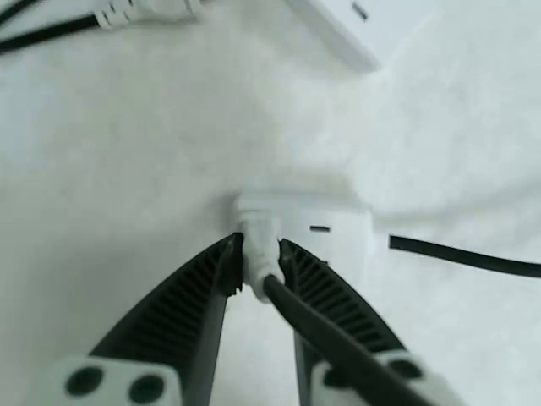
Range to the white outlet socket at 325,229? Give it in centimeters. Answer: 14.8 centimeters.
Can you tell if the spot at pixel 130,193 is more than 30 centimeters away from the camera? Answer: No.
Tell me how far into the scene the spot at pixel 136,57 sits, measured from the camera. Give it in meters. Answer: 0.142 meters.
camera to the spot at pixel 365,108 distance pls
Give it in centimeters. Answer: 14.3 centimeters.
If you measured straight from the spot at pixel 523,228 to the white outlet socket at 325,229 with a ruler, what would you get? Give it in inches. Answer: 3.0 inches.
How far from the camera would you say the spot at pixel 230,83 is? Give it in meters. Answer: 0.143 meters.
